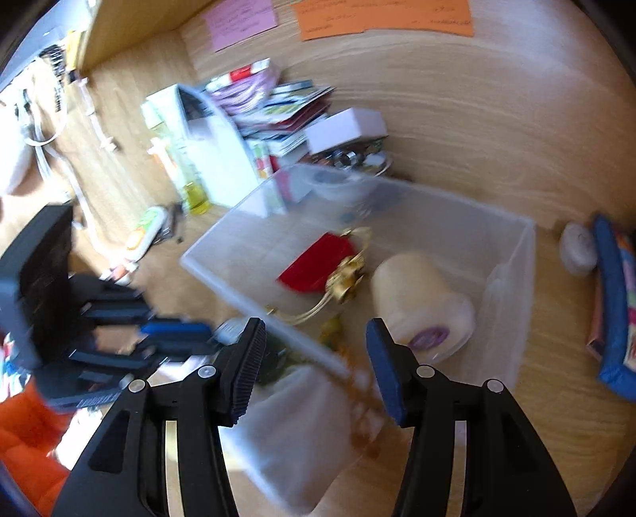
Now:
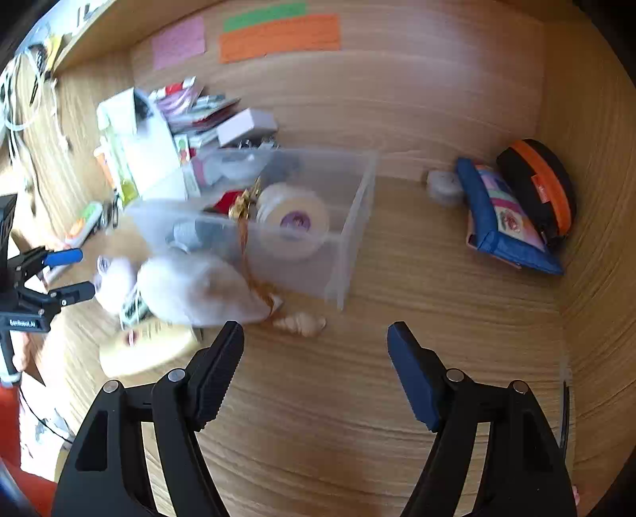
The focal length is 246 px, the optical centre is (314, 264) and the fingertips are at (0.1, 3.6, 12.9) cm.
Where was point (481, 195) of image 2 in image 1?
[619, 299]
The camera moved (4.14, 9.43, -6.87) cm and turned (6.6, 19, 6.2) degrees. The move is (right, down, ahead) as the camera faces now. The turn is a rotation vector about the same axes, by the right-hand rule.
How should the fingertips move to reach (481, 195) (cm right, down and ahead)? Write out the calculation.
Match in image 1: (619, 299)
Lens distortion: too large to triangulate
Depth by eye ≈ 22.8 cm
Right of the camera ≈ 19.2 cm
Down from the camera ≈ -8.1 cm
From the fingertips = (right, down, depth) - fingertips = (19.2, -8.1, 22.8) - (0.1, 3.6, 12.9) = (19.1, -11.7, 9.9) cm
Between the fingers? no
